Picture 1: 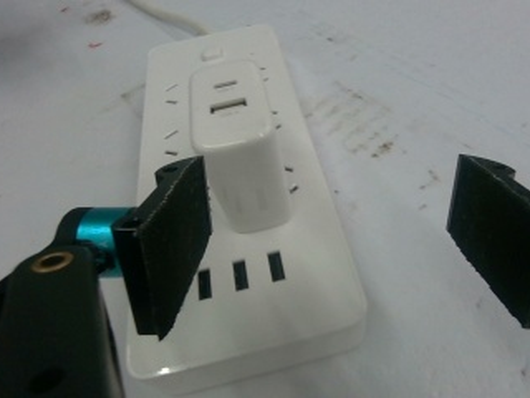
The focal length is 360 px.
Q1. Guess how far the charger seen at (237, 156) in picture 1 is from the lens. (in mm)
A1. 118 mm from the camera.

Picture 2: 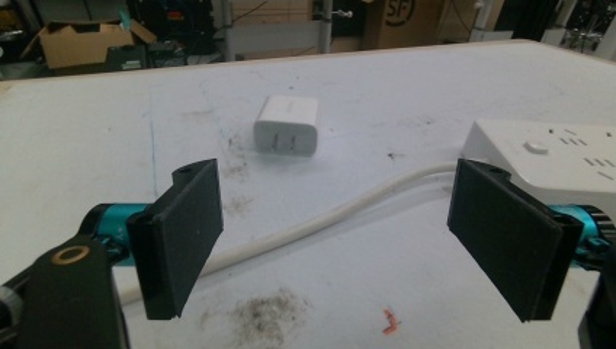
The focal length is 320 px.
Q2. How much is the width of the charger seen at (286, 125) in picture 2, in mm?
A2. It's about 44 mm across.

